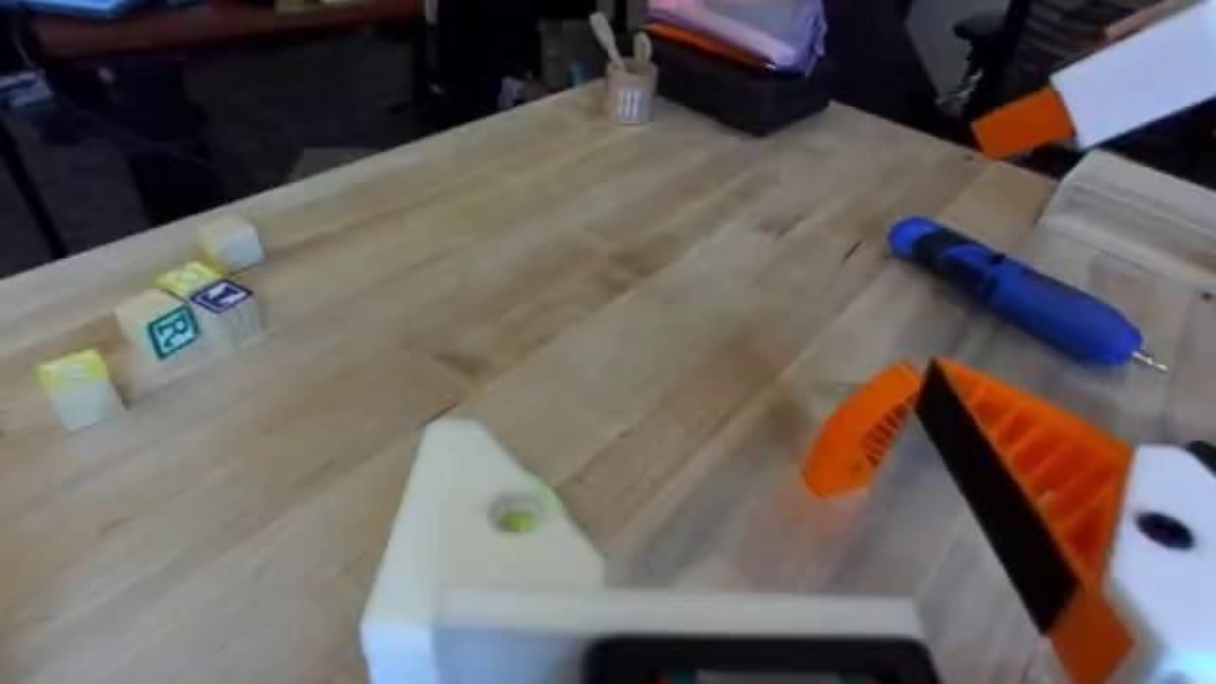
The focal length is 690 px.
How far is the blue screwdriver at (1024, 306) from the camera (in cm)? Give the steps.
Real size ≈ 4.5 cm
Opposite edges: (1015, 326), (1041, 273)
Size in the image = √((1041 − 1015)² + (326 − 273)²) = 59 px
Depth = focal length × real size / size in the image = 690 × 4.5 / 59 = 52.6 cm
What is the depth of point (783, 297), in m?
0.558
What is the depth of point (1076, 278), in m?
0.629
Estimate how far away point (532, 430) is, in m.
0.423
